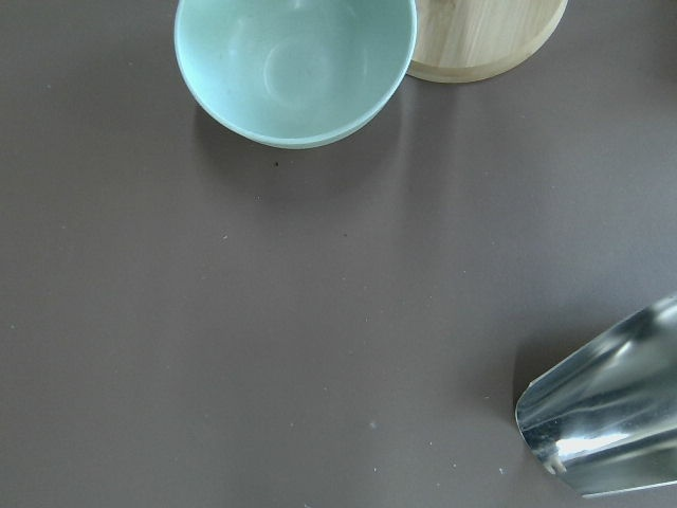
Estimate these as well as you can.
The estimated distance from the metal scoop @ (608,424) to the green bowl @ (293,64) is 28.8cm.
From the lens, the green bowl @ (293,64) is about 32.2cm away.
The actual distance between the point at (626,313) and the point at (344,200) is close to 18.7cm.
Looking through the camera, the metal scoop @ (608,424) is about 27.0cm away.
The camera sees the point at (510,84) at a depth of 31.5cm.
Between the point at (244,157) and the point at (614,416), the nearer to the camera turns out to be the point at (614,416).
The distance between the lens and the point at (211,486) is 30.4cm.
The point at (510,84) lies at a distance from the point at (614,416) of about 20.8cm.
